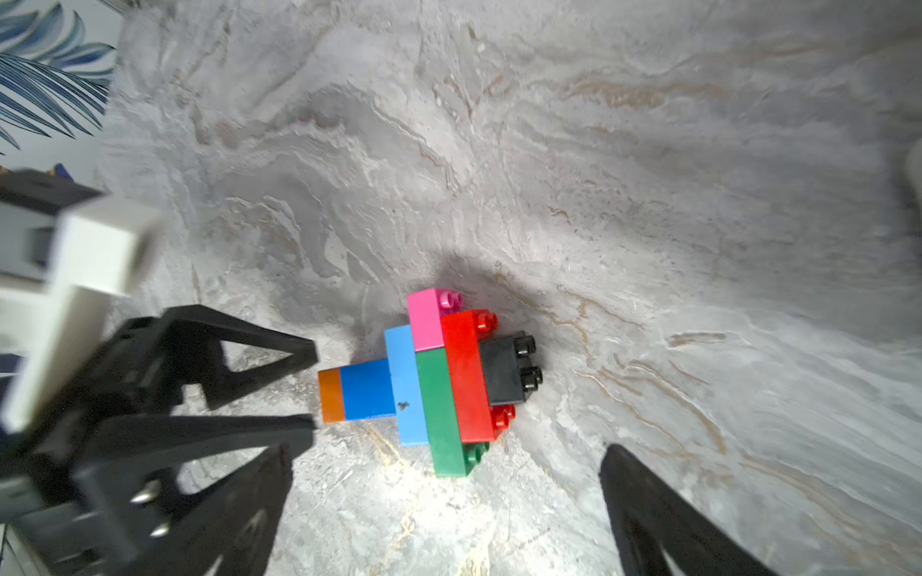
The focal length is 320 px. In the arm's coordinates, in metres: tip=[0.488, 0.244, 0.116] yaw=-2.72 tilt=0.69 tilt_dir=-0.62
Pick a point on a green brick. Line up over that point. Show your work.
Green brick: pixel (456, 457)
Going straight down, the gripper lands at: (503, 408)
Offset right in the picture ≈ -0.025 m
Offset up in the picture ≈ -0.025 m
Picture right, in the arm's axes = (cos(yaw), sin(yaw)) = (cos(-2.72), sin(-2.72)) = (-0.912, -0.409)
Picture up, in the arm's axes = (-sin(yaw), cos(yaw)) = (0.409, -0.912)
Move = offset right × picture right + offset up × picture up = -0.025 × (-0.912, -0.409) + (-0.025) × (0.409, -0.912) = (0.013, 0.033) m
Target = tip + move = (0.488, 0.244) + (0.013, 0.033) = (0.501, 0.277) m
Distance to move = √(0.013² + 0.033²) = 0.035 m
Lined up before moving (within 0.02 m)? 0.035 ≥ 0.02, so no
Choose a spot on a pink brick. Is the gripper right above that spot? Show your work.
Pink brick: pixel (433, 303)
Going straight down, the gripper lands at: (503, 408)
Offset right in the picture ≈ -0.038 m
Offset up in the picture ≈ 0.050 m
Picture right, in the arm's axes = (cos(yaw), sin(yaw)) = (cos(-2.72), sin(-2.72)) = (-0.912, -0.409)
Picture up, in the arm's axes = (-sin(yaw), cos(yaw)) = (0.409, -0.912)
Move = offset right × picture right + offset up × picture up = -0.038 × (-0.912, -0.409) + 0.050 × (0.409, -0.912) = (0.055, -0.030) m
Target = tip + move = (0.488, 0.244) + (0.055, -0.030) = (0.543, 0.214) m
Distance to move = √(0.055² + (-0.030)²) = 0.063 m
Lined up (within 0.02 m)? 0.063 ≥ 0.02, so no
